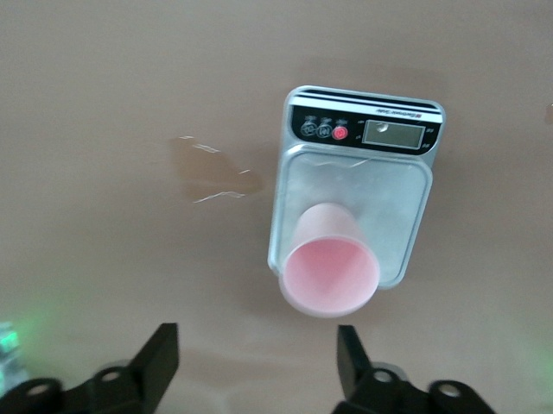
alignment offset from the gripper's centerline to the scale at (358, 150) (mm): right by 85 / up by 106
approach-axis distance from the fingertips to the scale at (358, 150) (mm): 162
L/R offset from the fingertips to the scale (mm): right by 85
